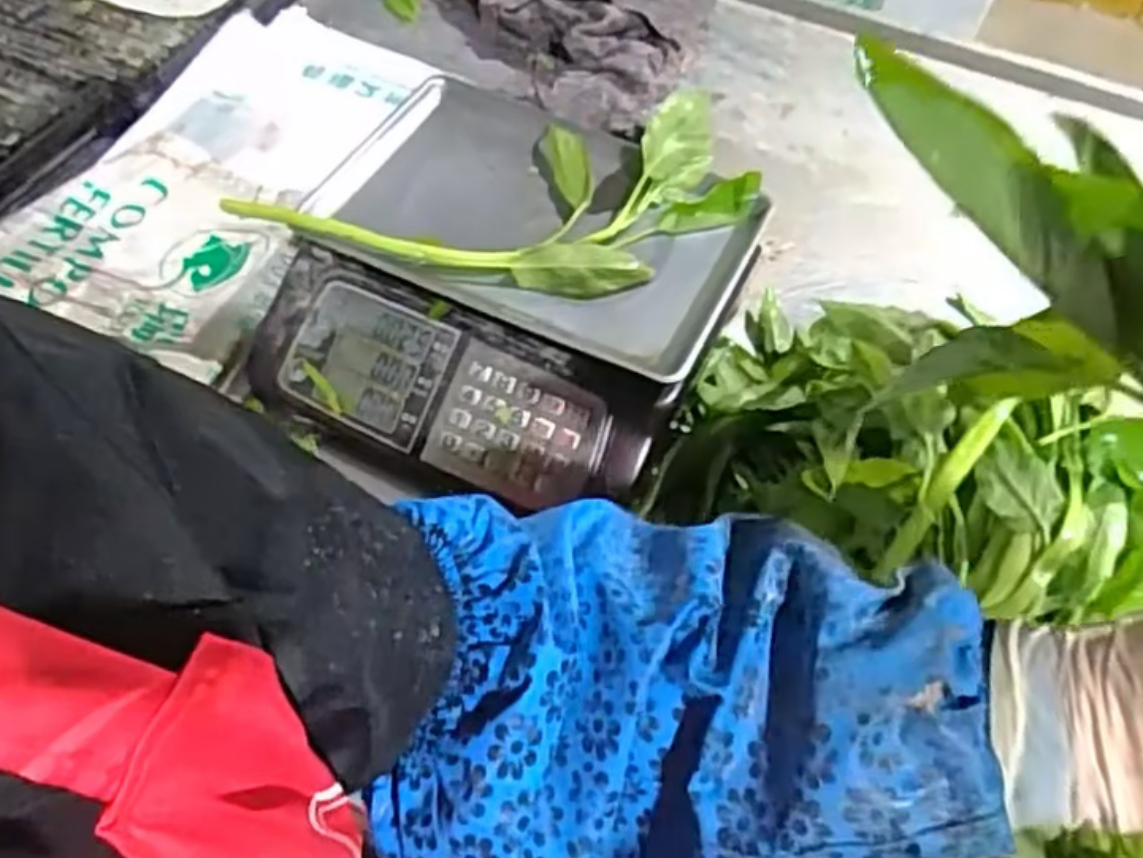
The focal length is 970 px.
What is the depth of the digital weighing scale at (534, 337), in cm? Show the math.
Opposite edges: (222, 206), (768, 203)
Actual span ≈ 45.8 cm
Span in pixels = √((768 − 222)² + (206 − 203)²) = 546 px
Distance from the camera = focal length × actual span / span in pixels = 970 × 45.8 / 546 = 81.4 cm
